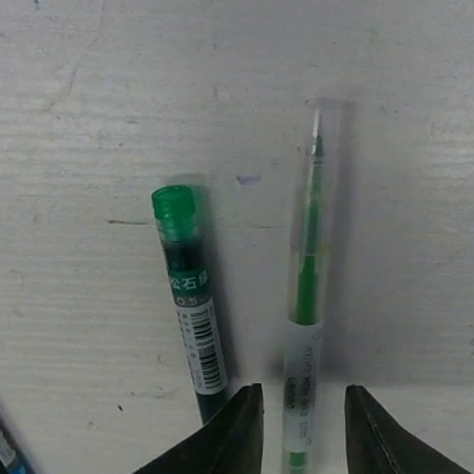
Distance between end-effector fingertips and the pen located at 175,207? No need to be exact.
57mm
